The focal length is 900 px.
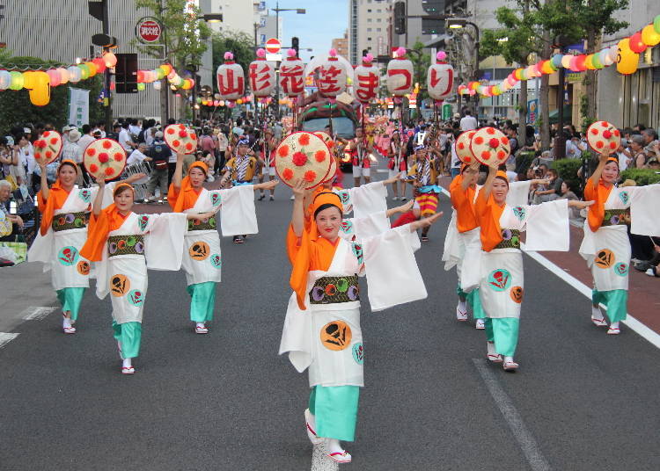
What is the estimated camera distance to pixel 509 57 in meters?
29.5

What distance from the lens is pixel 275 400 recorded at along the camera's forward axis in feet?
21.9

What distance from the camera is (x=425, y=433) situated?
5.89 m

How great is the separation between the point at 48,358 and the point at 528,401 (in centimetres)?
422

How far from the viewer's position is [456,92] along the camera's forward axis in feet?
167

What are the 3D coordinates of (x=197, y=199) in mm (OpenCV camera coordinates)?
(-1313, -362, 8898)

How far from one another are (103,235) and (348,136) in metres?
26.1

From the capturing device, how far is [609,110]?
33594 millimetres

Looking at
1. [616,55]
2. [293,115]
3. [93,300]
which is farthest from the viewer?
[293,115]

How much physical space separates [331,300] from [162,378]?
239 cm

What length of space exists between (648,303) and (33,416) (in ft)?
22.9

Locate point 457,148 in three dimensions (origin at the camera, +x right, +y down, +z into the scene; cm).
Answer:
(117, -80, 827)

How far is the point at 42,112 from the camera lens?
116 ft

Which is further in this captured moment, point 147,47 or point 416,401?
point 147,47

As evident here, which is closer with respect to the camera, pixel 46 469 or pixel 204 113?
pixel 46 469

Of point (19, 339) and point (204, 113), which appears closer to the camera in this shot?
point (19, 339)

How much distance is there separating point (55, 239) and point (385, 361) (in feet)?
12.0

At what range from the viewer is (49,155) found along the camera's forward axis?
9023 millimetres

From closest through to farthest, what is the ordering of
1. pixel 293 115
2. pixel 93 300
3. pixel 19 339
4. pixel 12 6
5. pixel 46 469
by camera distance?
pixel 46 469 < pixel 19 339 < pixel 93 300 < pixel 293 115 < pixel 12 6

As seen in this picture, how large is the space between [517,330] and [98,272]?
143 inches

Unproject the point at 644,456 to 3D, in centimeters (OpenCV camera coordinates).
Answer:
(191, 134, 544)

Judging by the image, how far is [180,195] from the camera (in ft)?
29.3

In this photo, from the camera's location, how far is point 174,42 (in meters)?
45.4
